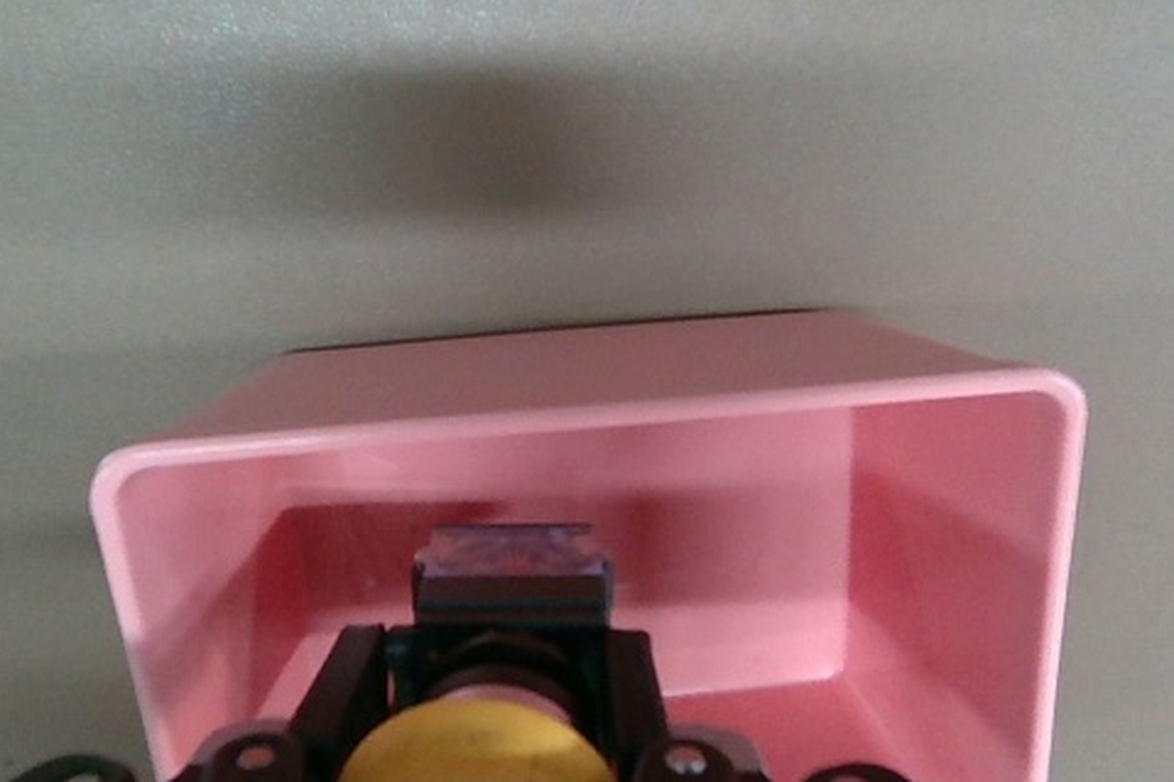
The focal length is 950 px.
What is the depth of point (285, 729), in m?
0.125
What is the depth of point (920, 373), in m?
0.147
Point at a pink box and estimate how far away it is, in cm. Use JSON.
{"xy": [827, 496], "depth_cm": 22.2}
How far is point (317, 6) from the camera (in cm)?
18.6
